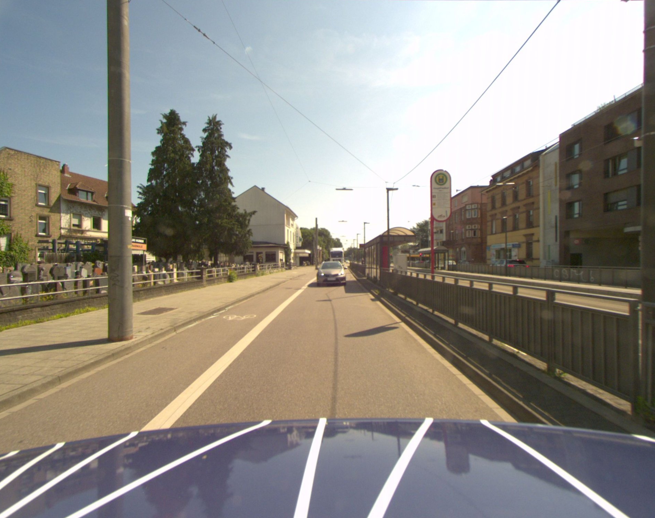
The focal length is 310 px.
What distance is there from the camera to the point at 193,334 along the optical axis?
23.8ft

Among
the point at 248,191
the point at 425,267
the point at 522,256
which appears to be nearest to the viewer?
the point at 522,256

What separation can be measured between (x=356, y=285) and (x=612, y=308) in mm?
11559

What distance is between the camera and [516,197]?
42.1m

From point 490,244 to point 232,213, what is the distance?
39.0 meters

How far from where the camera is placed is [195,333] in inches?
287

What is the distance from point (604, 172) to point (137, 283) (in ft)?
118

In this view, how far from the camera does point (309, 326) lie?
7.74m

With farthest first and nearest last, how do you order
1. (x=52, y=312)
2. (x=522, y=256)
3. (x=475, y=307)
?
(x=522, y=256), (x=52, y=312), (x=475, y=307)

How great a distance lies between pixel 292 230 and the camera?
5739 cm

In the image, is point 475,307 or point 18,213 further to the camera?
point 18,213

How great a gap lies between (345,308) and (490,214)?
46.2 meters

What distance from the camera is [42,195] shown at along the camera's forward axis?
31.7 m

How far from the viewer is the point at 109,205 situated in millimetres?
37934

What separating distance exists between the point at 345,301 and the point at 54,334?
8473 mm

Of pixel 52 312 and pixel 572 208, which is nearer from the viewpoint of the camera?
pixel 52 312

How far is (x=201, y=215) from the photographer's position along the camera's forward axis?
89.4 ft

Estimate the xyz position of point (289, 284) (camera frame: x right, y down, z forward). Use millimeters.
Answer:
(-2560, 1743, 21035)

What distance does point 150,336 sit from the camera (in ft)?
21.8

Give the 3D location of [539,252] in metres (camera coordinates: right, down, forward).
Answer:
(24.57, -0.76, 36.72)

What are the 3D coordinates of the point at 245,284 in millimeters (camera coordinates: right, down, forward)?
(-5134, 1569, 19506)

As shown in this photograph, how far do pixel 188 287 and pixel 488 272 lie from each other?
2494 cm

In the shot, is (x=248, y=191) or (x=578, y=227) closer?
(x=578, y=227)
